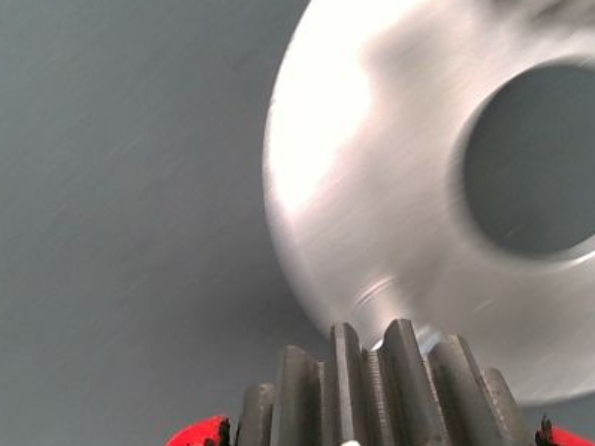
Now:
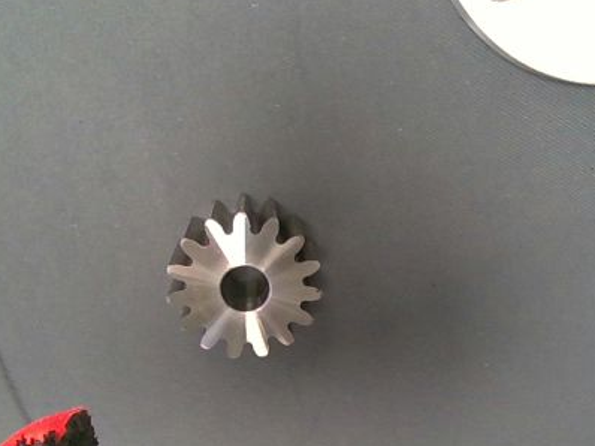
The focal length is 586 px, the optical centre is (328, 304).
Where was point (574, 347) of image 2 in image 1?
out of view
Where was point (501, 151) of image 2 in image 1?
out of view
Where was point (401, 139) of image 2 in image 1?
out of view
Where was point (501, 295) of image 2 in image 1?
out of view
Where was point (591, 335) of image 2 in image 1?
out of view
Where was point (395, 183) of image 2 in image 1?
out of view
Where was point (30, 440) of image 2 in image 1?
on the gripper
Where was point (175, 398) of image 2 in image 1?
out of view
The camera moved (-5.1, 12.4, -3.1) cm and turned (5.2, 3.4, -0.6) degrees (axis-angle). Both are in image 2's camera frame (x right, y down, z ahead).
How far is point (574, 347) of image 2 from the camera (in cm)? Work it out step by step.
Same point in image 1: out of view, so can't triangulate
Depth ≈ 25.8 cm
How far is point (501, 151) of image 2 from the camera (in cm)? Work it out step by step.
Same point in image 1: out of view, so can't triangulate
Depth ≈ 22.2 cm
